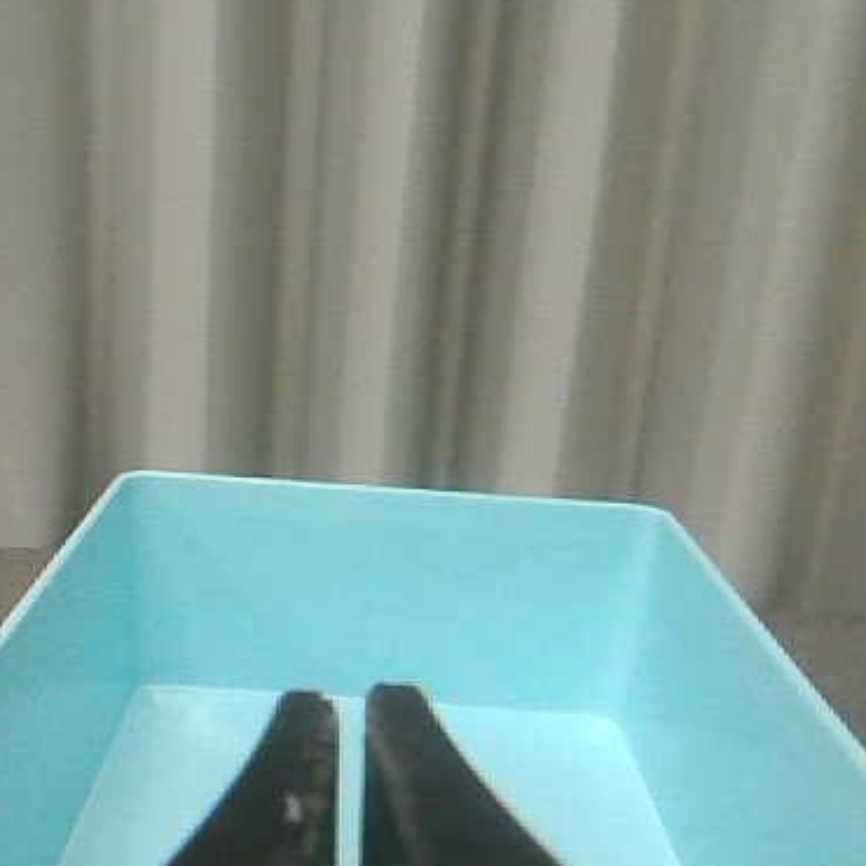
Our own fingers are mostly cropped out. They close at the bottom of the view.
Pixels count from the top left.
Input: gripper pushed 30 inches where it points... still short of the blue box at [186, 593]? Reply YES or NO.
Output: NO
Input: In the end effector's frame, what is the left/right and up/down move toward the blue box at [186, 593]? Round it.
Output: Left 7 centimetres and down 15 centimetres
